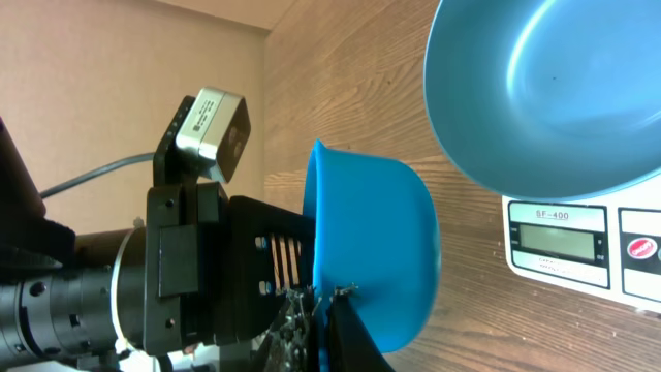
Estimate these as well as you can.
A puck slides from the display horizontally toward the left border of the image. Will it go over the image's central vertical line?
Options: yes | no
yes
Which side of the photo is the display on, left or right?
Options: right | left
right
